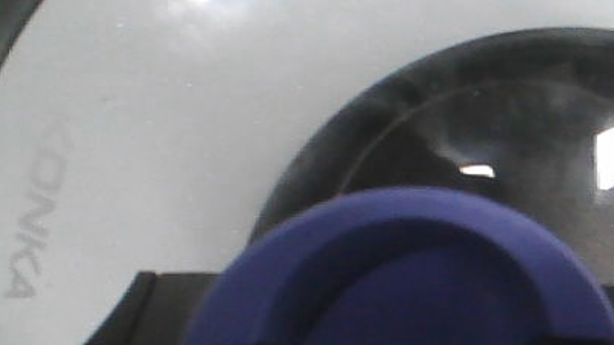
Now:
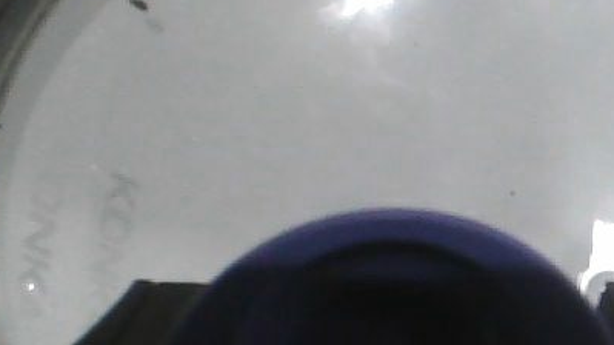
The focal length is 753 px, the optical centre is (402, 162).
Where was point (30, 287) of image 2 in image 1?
out of view
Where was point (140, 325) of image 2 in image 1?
on the gripper
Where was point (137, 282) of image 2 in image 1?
on the gripper
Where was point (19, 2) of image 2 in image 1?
out of view
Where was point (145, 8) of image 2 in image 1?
out of view
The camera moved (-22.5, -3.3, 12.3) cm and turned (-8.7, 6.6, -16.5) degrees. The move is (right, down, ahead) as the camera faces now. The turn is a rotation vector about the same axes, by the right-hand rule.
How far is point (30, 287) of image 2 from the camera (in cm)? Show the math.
Same point in image 1: out of view, so can't triangulate
Estimated depth: about 15.0 cm
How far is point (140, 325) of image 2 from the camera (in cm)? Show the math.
Same point in image 1: it moves with the camera, so can't triangulate
Estimated depth: about 9.3 cm
